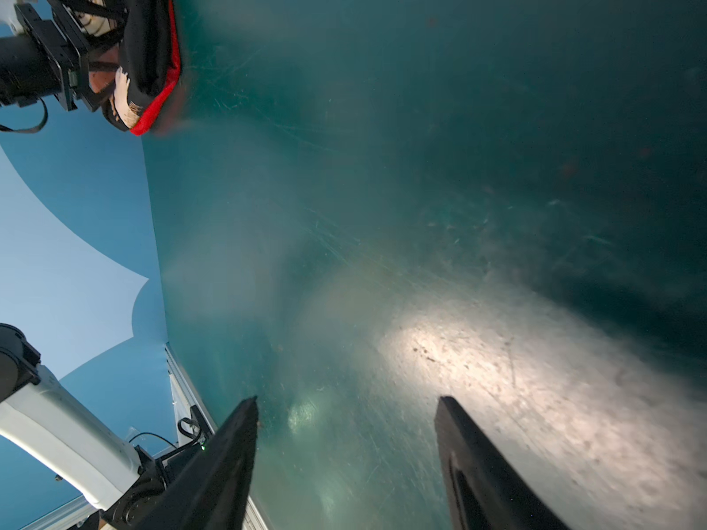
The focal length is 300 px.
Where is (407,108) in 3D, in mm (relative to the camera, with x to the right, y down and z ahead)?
(25, -68, 137)

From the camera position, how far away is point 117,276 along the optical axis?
606mm

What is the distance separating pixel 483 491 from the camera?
2.73 inches

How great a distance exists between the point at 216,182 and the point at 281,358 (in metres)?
0.187

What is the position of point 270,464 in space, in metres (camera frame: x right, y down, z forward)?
(-0.095, 0.211, 0.343)

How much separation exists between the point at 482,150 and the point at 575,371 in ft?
0.273

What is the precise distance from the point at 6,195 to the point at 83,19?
0.369m

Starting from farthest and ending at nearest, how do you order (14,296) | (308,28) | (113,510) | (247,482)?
(14,296)
(113,510)
(308,28)
(247,482)

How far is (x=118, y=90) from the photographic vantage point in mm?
361

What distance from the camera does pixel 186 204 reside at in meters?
0.404

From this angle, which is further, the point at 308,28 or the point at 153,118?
the point at 153,118

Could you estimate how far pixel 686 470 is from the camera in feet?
0.316

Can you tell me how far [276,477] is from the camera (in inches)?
13.22

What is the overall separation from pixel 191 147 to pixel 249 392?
0.935ft

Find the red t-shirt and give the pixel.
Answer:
[154,109]

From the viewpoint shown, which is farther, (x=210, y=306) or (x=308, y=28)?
(x=210, y=306)

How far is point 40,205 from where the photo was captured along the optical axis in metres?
0.499

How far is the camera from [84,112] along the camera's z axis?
19.28 inches
